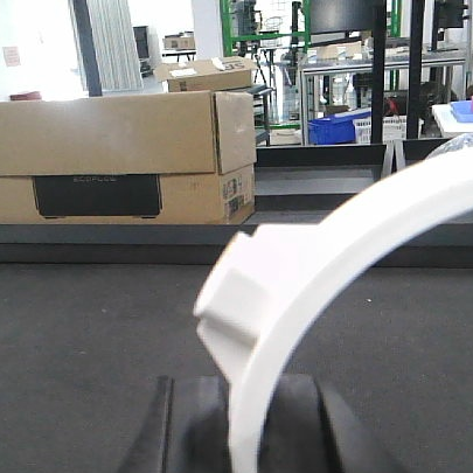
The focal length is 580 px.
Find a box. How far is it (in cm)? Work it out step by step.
Location: (165, 158)
Endpoints: (110, 97), (113, 222)
Size in the image = sqrt((113 - 110)^2 + (222 - 97)^2) = 125 px
Actual size: about 21.7 cm
Distance from the camera = focal length * actual size / size in the image = 580 * 21.7 / 125 = 100.7 cm
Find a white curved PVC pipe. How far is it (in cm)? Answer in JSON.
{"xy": [273, 279], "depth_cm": 9.2}
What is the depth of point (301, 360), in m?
0.725
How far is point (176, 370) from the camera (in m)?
0.726
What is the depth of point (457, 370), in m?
0.674
